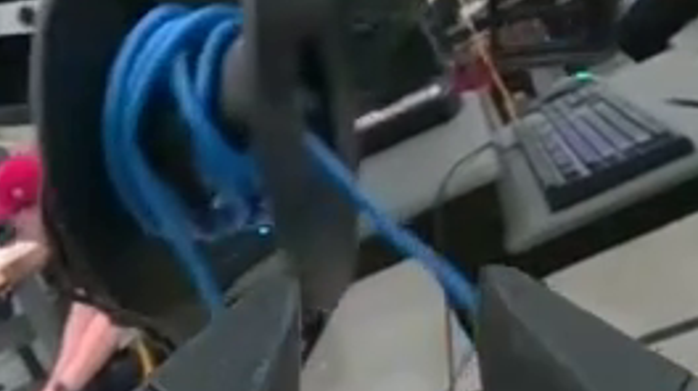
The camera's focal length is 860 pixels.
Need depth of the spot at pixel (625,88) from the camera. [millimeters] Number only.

1168

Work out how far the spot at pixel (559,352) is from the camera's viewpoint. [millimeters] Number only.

83

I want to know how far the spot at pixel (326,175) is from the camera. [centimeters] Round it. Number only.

16

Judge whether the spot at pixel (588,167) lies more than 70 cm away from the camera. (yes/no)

Yes

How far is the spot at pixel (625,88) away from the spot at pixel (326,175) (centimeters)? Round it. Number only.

108

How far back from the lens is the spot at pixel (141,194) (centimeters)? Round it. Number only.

16

